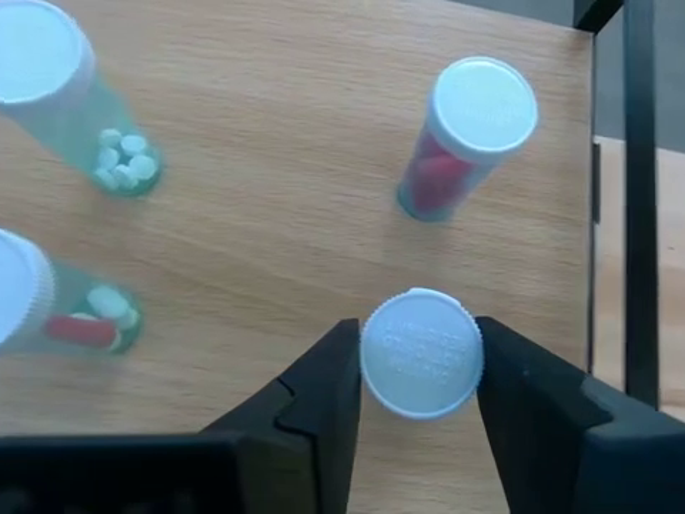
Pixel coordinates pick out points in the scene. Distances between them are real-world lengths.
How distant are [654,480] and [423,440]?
0.380ft

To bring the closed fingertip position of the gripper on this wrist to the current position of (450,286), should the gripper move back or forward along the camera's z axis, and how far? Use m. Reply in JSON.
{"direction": "forward", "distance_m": 0.054}

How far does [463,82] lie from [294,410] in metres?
0.085

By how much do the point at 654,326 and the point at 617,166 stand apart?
258mm

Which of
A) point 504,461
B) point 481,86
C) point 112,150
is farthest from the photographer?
point 112,150

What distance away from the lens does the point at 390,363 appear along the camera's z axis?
0.311 ft

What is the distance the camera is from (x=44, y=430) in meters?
0.145

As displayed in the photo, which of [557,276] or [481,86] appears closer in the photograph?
[481,86]

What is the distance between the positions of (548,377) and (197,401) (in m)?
0.113

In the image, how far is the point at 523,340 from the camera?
9.0 centimetres

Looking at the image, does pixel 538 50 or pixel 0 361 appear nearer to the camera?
pixel 0 361

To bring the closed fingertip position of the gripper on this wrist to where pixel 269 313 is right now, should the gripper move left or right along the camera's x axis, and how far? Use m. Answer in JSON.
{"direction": "left", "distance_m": 0.044}

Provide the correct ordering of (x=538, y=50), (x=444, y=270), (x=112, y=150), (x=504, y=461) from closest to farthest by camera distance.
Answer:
(x=504, y=461), (x=112, y=150), (x=444, y=270), (x=538, y=50)

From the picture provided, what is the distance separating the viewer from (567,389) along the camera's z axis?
68 mm

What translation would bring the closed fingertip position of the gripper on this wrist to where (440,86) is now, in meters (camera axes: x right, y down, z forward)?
(0.004, -0.059, 0.001)

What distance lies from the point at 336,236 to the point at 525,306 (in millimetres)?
73

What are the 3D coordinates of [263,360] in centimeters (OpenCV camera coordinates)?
(-2.5, 3.4, 15.3)

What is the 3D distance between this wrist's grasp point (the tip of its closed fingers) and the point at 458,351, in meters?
0.014

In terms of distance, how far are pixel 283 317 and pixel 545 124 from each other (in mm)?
127

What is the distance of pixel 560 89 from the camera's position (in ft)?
0.602

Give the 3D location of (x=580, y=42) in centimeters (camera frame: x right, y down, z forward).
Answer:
(10.2, -9.2, 19.0)

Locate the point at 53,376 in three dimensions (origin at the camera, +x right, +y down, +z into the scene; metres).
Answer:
(-0.089, 0.037, 0.149)

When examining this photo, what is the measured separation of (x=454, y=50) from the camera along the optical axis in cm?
18.5

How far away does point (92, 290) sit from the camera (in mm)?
140

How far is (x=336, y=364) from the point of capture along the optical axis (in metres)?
0.080

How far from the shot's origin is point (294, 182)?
0.557 ft

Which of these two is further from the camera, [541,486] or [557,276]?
[557,276]
